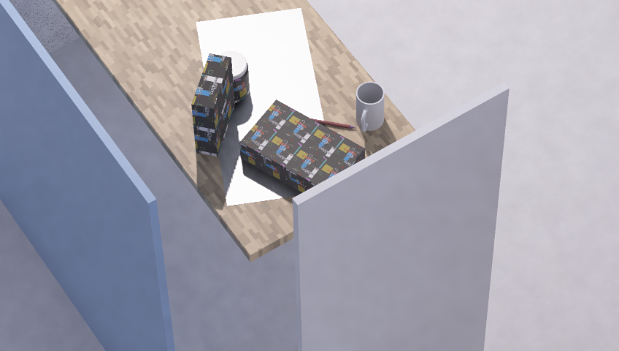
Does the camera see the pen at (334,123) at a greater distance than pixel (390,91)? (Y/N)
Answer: N
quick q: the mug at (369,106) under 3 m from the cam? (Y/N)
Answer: N
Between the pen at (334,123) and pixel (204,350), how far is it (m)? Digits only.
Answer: 0.9
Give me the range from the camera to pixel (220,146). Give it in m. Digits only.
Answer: 5.5
